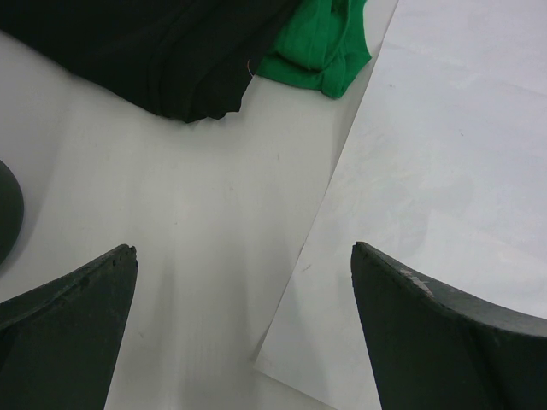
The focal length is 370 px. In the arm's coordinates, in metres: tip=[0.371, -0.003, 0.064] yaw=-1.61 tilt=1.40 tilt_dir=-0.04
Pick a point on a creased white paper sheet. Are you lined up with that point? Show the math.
Creased white paper sheet: pixel (467, 187)
Spot straight below the gripper: (242, 290)
Offset right in the image ~ 0.139 m
Offset up in the image ~ 0.063 m
Image right, in the arm's axes = (cos(yaw), sin(yaw)) = (cos(-1.61), sin(-1.61)) = (-0.039, -0.999)
Image up, in the arm's axes = (-sin(yaw), cos(yaw)) = (0.999, -0.039)
Move = offset right * image right + offset up * image up = 0.139 * (-0.039, -0.999) + 0.063 * (0.999, -0.039) = (0.058, -0.141) m
Goal = tip + move = (0.371, -0.003) + (0.058, -0.141) = (0.429, -0.144) m
Length of the move = sqrt(0.058**2 + (-0.141)**2) = 0.152 m
Lined up (within 0.02 m)? 0.152 >= 0.02, so no
